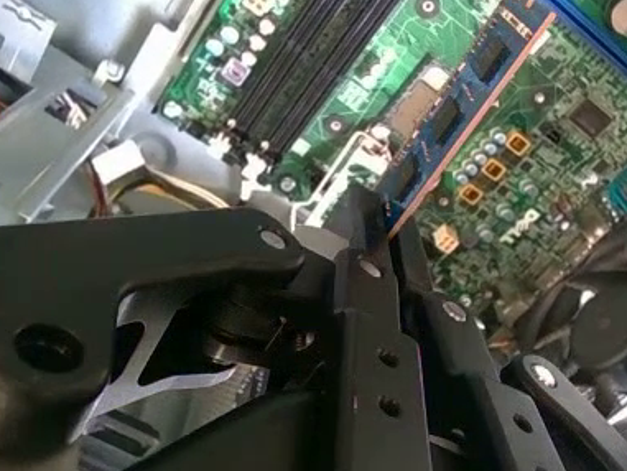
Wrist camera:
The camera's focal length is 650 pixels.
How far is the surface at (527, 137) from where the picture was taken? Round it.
34cm
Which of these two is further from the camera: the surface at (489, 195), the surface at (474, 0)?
the surface at (489, 195)
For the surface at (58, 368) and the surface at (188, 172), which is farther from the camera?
the surface at (188, 172)
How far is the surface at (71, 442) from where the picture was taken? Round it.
7cm
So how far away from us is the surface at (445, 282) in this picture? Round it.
39cm
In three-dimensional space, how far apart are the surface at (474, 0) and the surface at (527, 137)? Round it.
8cm
